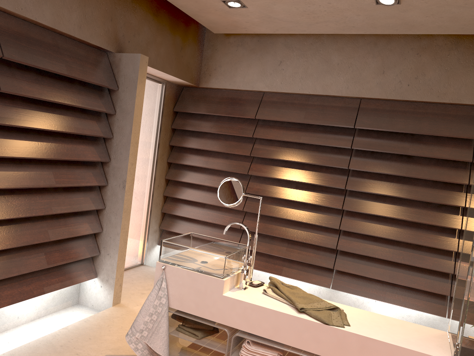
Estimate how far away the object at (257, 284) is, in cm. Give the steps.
Endpoints: (248, 283), (264, 283)
Real size ~ 9.3 cm
Size in pixels = 264 - 248 = 16 px
Focal length ~ 410 px
Depth = focal length * real size / size in pixels = 410 * 9.3 / 16 = 238.3 cm
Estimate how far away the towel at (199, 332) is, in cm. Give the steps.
Endpoints: (175, 328), (218, 332)
Real size ~ 24.4 cm
Size in pixels = sqrt((218 - 175)**2 + (332 - 328)**2) = 43 px
Depth = focal length * real size / size in pixels = 410 * 24.4 / 43 = 232.7 cm
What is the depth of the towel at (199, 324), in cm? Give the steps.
Endpoints: (182, 320), (213, 329)
Real size ~ 18.4 cm
Size in pixels = sqrt((213 - 182)**2 + (329 - 320)**2) = 32 px
Depth = focal length * real size / size in pixels = 410 * 18.4 / 32 = 235.7 cm
